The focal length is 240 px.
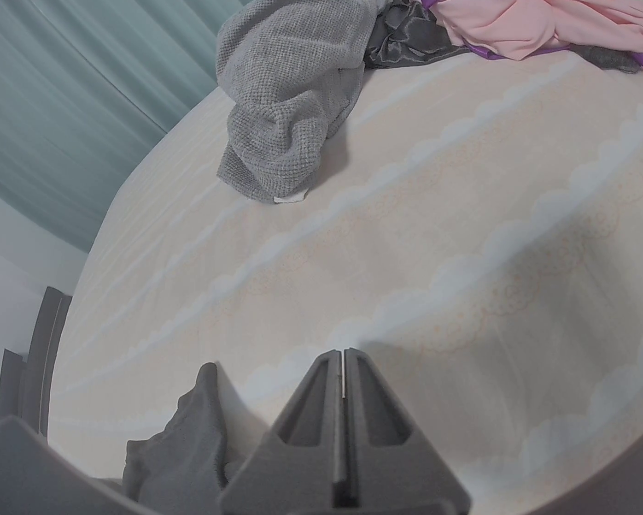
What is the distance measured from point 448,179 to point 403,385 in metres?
0.105

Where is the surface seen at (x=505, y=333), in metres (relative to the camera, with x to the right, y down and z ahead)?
(0.070, 0.031, 0.076)

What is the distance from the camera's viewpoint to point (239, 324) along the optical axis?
150 millimetres

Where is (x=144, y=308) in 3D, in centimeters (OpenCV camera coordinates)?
(-20.2, 6.2, 23.8)

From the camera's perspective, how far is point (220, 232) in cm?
21.0

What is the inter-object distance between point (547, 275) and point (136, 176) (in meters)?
1.202

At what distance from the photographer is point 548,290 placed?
72 millimetres

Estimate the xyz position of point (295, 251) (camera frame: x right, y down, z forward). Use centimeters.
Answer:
(-1.6, -0.4, 15.1)

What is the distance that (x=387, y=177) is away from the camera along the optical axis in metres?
0.138

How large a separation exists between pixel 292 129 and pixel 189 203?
0.691 feet

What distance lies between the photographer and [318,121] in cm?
14.8

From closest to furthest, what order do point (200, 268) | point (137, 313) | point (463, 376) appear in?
1. point (463, 376)
2. point (200, 268)
3. point (137, 313)

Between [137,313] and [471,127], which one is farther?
[137,313]

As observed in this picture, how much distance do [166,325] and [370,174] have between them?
0.708ft

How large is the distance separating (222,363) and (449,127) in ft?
0.694

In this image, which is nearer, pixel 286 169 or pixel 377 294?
pixel 377 294

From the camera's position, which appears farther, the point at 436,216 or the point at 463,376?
the point at 436,216

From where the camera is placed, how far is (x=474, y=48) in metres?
0.141

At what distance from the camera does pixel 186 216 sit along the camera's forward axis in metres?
0.273

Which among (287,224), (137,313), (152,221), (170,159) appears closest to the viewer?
(287,224)

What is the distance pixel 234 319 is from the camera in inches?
6.10

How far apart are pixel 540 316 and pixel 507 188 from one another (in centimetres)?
6.3

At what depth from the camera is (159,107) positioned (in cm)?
104.3
